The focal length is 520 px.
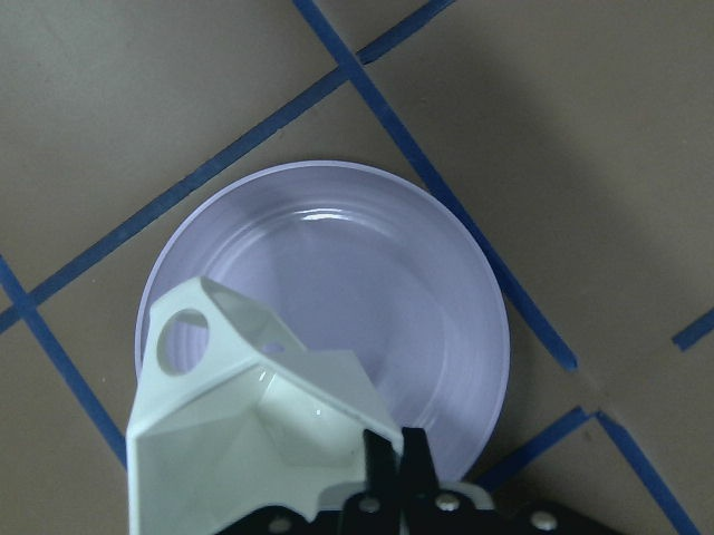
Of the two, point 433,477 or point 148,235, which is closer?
point 433,477

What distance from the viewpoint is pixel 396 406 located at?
0.959 feet

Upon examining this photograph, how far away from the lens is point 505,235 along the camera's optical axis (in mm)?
297

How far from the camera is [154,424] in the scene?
0.15 meters

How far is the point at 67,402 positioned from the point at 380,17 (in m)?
0.29

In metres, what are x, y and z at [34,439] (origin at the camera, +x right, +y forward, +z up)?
(-0.194, 0.303, -0.102)

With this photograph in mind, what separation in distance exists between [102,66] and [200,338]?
0.578 feet

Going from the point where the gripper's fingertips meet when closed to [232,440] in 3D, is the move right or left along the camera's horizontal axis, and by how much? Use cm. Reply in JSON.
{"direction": "left", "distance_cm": 5.5}

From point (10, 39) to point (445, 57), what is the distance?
25.9cm

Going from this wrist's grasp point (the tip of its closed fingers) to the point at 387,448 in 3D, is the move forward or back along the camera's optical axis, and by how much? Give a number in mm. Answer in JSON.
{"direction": "back", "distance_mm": 18}

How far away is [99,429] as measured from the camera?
0.992ft

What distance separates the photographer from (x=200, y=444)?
6.38 inches

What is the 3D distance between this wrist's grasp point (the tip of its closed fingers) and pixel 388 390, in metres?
0.13

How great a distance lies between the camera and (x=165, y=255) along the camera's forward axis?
28.0cm

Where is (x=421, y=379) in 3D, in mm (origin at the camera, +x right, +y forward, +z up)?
(34, 293, -64)

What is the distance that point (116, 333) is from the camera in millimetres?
303

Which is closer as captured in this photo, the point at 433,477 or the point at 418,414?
the point at 433,477

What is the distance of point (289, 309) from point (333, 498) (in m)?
0.18

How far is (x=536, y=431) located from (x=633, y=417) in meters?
0.06

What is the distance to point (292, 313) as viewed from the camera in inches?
11.69

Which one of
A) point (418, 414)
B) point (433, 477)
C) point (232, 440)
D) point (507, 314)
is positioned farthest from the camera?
point (418, 414)

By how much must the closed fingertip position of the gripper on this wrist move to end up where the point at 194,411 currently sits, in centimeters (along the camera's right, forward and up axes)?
(-6.4, 0.1, 1.3)

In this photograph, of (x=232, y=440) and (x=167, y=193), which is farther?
(x=167, y=193)

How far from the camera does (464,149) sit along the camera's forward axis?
29.9 centimetres

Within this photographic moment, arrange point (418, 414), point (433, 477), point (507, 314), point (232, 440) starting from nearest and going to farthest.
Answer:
point (433, 477) < point (232, 440) < point (507, 314) < point (418, 414)

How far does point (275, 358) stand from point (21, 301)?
22.8 centimetres

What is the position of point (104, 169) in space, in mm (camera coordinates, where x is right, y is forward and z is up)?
(-151, 303, 57)
